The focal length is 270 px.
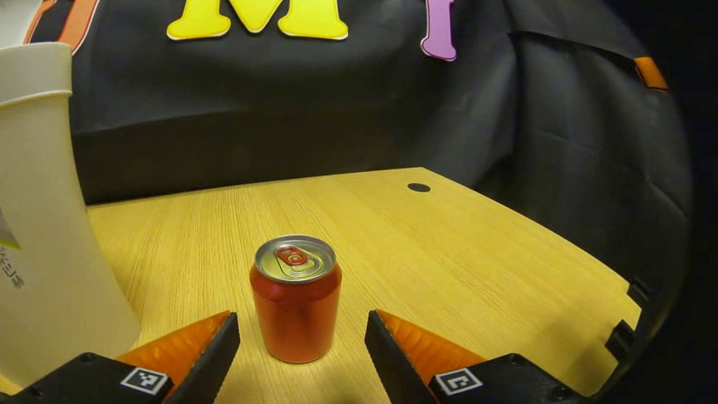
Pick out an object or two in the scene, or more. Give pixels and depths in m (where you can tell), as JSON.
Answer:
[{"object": "garbage bin", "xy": [3, 238]}, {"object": "wooden desktop", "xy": [444, 254], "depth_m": 0.354}, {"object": "pop can", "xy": [295, 298], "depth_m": 0.142}]

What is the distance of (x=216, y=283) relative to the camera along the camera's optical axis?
0.838 ft

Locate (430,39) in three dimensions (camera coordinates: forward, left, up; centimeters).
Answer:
(54.1, -20.5, 46.2)

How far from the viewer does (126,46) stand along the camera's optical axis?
248mm

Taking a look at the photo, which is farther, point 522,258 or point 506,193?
point 506,193

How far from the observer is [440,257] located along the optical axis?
0.347m

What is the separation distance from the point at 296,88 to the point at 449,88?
0.427 m

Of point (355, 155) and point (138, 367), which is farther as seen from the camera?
point (355, 155)

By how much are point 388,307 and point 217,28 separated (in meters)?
0.549

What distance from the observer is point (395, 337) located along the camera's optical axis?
4.49 inches

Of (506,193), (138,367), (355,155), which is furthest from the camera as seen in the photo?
(506,193)

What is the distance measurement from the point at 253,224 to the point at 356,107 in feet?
1.140

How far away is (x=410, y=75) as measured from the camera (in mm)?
568

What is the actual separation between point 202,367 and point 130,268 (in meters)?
0.291

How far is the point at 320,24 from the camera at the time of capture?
413 millimetres

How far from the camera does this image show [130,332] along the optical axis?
0.146 metres

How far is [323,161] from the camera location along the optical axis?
57.9cm

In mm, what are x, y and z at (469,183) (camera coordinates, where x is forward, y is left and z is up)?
(811, -362, 70)
